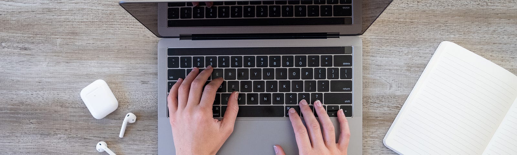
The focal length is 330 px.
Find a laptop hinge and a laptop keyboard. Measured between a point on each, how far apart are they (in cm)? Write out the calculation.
Laptop hinge: at (258, 36), depth ≈ 49.3 cm
Laptop keyboard: at (272, 77), depth ≈ 49.0 cm
Gap in the image plane ≈ 6.5 cm
Depth gap = 49.3 - 49.0 = 0.3 cm
Distance = √(gap in the image plane² + depth gap²) = √(6.5² + 0.3²) = 6.5 cm
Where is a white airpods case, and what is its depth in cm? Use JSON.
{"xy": [99, 98], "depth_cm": 50.7}
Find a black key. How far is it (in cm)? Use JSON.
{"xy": [258, 111], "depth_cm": 49.1}
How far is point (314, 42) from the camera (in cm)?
48.9
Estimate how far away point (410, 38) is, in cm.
51.0
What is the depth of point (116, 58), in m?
0.522
